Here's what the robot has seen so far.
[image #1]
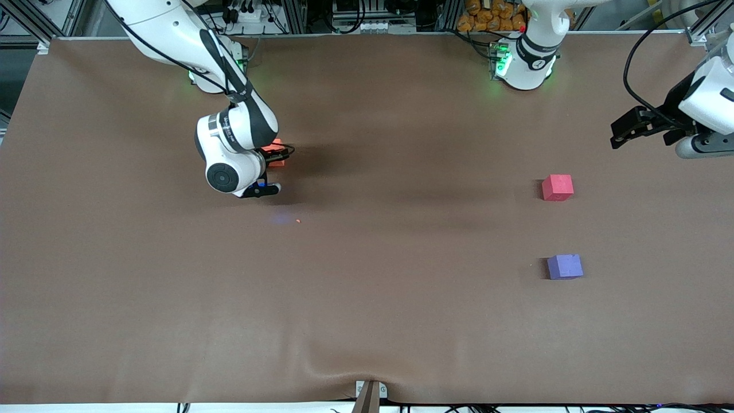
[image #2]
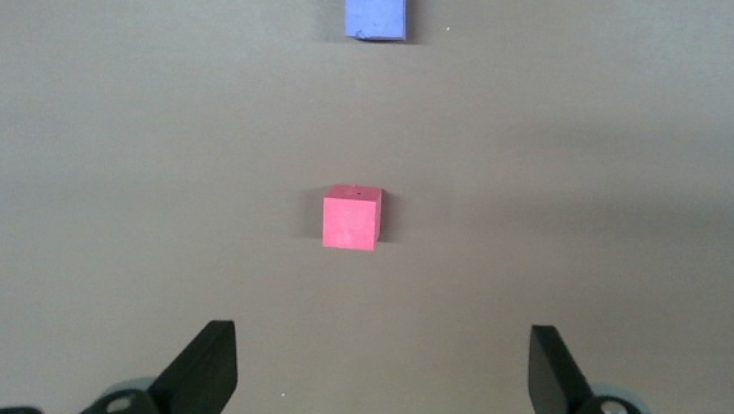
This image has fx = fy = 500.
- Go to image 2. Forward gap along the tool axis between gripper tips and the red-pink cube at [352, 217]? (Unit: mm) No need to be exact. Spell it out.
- four hundred three millimetres
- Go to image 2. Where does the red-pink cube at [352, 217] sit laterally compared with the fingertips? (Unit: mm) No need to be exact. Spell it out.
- left: sixty-two millimetres
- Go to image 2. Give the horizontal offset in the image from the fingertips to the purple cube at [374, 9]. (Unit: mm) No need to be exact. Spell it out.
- left: thirty-three millimetres
